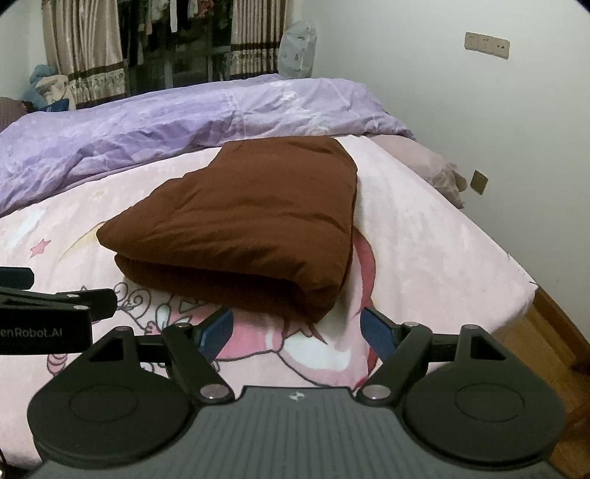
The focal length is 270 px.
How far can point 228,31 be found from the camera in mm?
2441

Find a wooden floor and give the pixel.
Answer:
[545, 353]

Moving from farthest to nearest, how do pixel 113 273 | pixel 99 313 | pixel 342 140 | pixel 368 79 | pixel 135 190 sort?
pixel 368 79, pixel 342 140, pixel 135 190, pixel 113 273, pixel 99 313

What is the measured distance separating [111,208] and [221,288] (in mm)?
334

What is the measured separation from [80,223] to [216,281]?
346 millimetres

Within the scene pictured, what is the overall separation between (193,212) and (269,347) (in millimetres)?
149

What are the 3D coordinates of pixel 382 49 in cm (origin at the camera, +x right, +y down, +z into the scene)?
(50.3, -121.1, 130.3)

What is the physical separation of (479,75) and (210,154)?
114.8cm

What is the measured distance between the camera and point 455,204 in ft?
2.294

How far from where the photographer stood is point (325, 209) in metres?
0.284

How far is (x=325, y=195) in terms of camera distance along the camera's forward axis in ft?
0.992

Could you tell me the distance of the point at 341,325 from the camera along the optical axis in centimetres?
26.9

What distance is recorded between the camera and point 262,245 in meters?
0.231

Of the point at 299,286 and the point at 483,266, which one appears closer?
the point at 299,286

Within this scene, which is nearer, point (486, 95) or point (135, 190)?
point (135, 190)

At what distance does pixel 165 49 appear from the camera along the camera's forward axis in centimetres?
234.4

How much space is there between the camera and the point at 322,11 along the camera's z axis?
1666 mm

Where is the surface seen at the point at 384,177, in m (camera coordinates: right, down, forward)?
(0.173, -0.144, 0.535)
